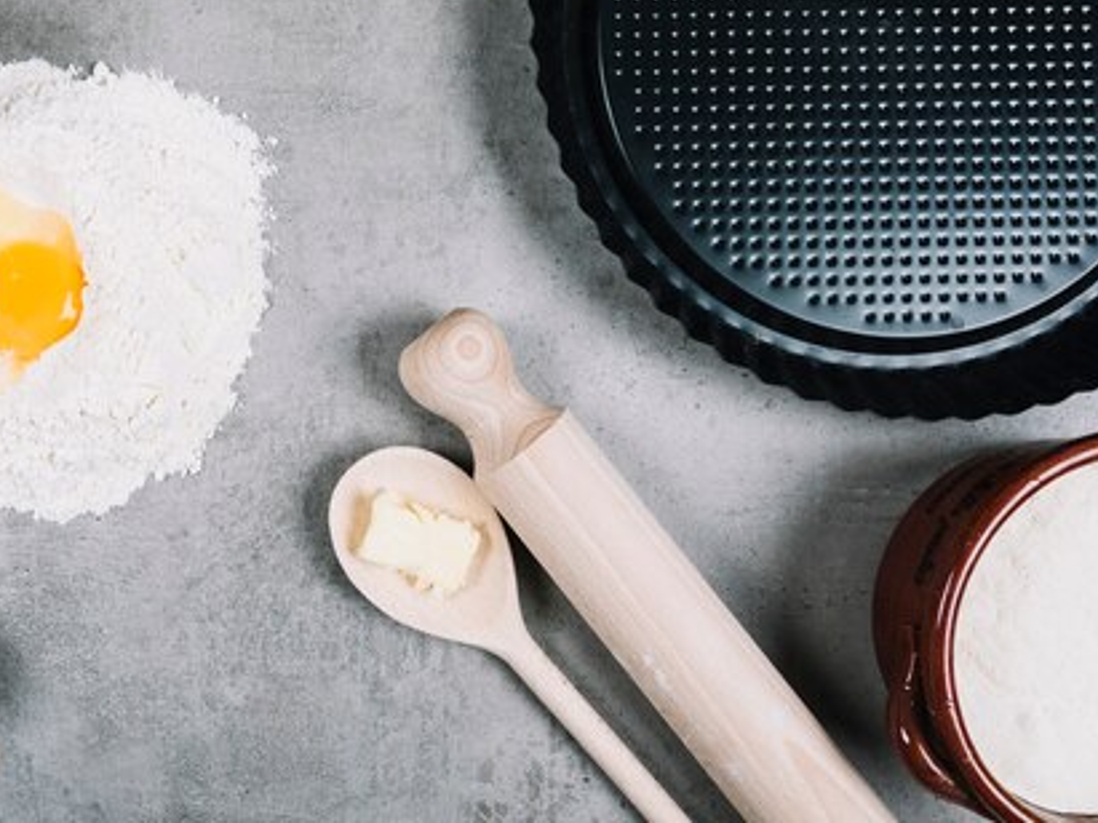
1. Depth of the pile of white flour at pixel (86, 383) from the viewer, in m? A rough figure will do.
Around 0.59 m
2. Figure out the length of the spoon bowl at pixel (391, 586). Give it in m. A rough figure will do.
Around 0.07 m
3. Checking: how far is the spoon bowl at pixel (391, 586) from my camera right now, in m? A rough figure will do.
Around 0.58 m
4. Before I do anything, I need to know how wide the spoon bowl at pixel (391, 586) is. Give it in m. A rough figure will do.
Around 0.05 m
5. What width must the gripper clear to close on the pat of butter, in m? A rough figure will do.
Around 0.02 m
